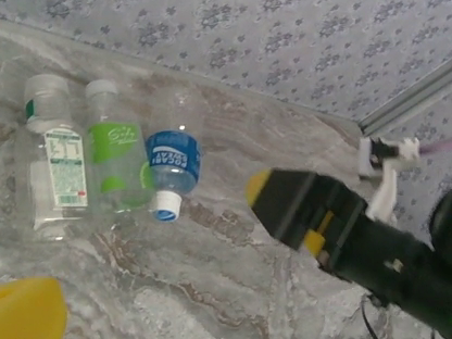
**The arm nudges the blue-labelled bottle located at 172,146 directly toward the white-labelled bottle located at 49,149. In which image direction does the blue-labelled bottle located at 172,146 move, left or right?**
Left

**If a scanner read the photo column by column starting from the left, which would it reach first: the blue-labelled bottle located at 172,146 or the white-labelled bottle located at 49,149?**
The white-labelled bottle

